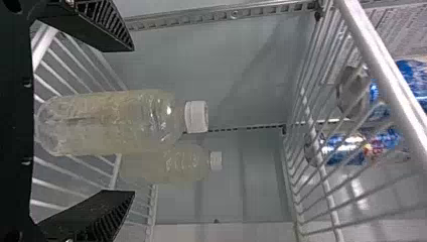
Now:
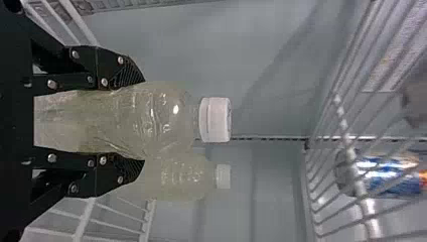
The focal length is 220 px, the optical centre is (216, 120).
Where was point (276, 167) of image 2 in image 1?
[260, 151]
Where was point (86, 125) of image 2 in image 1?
[120, 130]
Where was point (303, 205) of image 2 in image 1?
[284, 180]
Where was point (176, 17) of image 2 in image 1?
[170, 38]
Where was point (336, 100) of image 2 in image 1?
[302, 92]
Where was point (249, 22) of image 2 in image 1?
[228, 39]
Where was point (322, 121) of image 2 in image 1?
[293, 110]
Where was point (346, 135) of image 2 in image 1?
[309, 120]
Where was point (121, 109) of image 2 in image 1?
[145, 117]
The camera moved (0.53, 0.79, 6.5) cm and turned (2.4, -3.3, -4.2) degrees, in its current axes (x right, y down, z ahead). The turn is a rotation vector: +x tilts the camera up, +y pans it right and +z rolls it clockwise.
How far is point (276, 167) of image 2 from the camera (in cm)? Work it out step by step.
In image 1: (260, 151)
Lens distortion: small
With the camera's turn undone = (260, 151) rotated by (-2.4, 3.3, 4.2) degrees = (271, 165)
Disparity in x = 271 - 276 = -5 px, too small to triangulate
Depth by eye ≈ 42.1 cm
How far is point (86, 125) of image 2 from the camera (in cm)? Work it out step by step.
In image 1: (120, 130)
Lens distortion: small
With the camera's turn undone = (120, 130) rotated by (-2.4, 3.3, 4.2) degrees = (134, 132)
Disparity in x = 134 - 86 = 48 px
Pixels from centre = 134 - 216 = -82 px
Depth = (focal length · move right - pixels from centre · move ahead) / disparity = (220 · 0.53 - (-82) · 6.5) / 48 = (116.6 - (-533)) / 48 = 649.6 / 48 = 13.5 cm
